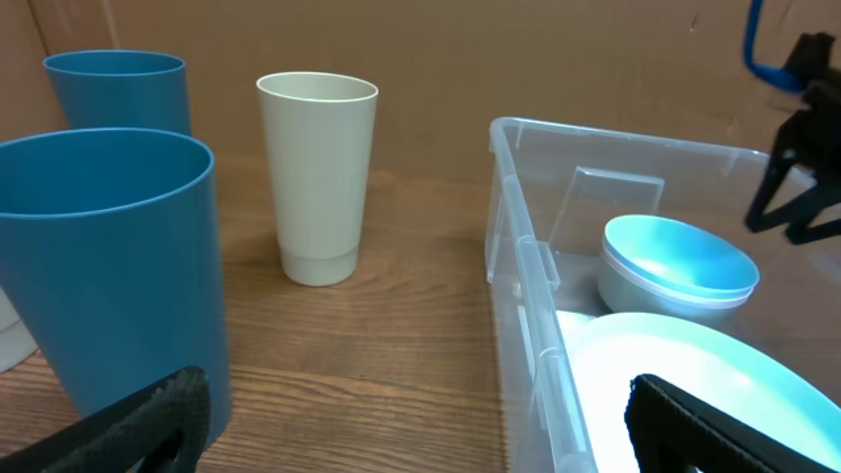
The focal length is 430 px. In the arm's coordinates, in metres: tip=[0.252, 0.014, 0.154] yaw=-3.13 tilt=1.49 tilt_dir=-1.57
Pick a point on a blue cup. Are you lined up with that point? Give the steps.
Blue cup: pixel (121, 87)
Going straight down, the gripper lands: below the image
Gap right in the image ~ -0.206 m
Gap up in the image ~ 0.238 m
Image right, in the arm's axes = (cos(yaw), sin(yaw)) = (cos(-3.13), sin(-3.13)) = (-1.000, -0.012)
Image up, in the arm's axes = (-sin(yaw), cos(yaw)) = (0.012, -1.000)
Move = gap right * image right + gap up * image up = -0.206 * (-1.000, -0.012) + 0.238 * (0.012, -1.000) = (0.209, -0.236) m
Goal = tip + move = (0.252, 0.014) + (0.209, -0.236) = (0.461, -0.222) m
Distance to move = sqrt(0.209**2 + (-0.236)**2) = 0.315 m
Lined up (within 0.02 m)? 0.315 >= 0.02, so no
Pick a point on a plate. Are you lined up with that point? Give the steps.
Plate: pixel (626, 346)
Going straight down, the gripper lands: below the image
Gap right in the image ~ 0.172 m
Gap up in the image ~ 0.166 m
Image right, in the arm's axes = (cos(yaw), sin(yaw)) = (cos(-3.13), sin(-3.13)) = (-1.000, -0.012)
Image up, in the arm's axes = (-sin(yaw), cos(yaw)) = (0.012, -1.000)
Move = gap right * image right + gap up * image up = 0.172 * (-1.000, -0.012) + 0.166 * (0.012, -1.000) = (-0.170, -0.168) m
Goal = tip + move = (0.252, 0.014) + (-0.170, -0.168) = (0.082, -0.154) m
Distance to move = sqrt((-0.170)**2 + (-0.168)**2) = 0.239 m
Lined up (within 0.02 m)? 0.239 >= 0.02, so no
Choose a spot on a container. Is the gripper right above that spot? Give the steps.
Container: pixel (580, 176)
Going straight down, the gripper lands: below the image
Gap right in the image ~ 0.169 m
Gap up in the image ~ 0.332 m
Image right, in the arm's axes = (cos(yaw), sin(yaw)) = (cos(-3.13), sin(-3.13)) = (-1.000, -0.012)
Image up, in the arm's axes = (-sin(yaw), cos(yaw)) = (0.012, -1.000)
Move = gap right * image right + gap up * image up = 0.169 * (-1.000, -0.012) + 0.332 * (0.012, -1.000) = (-0.165, -0.334) m
Goal = tip + move = (0.252, 0.014) + (-0.165, -0.334) = (0.087, -0.320) m
Distance to move = sqrt((-0.165)**2 + (-0.334)**2) = 0.373 m
Lined up (within 0.02 m)? 0.373 >= 0.02, so no
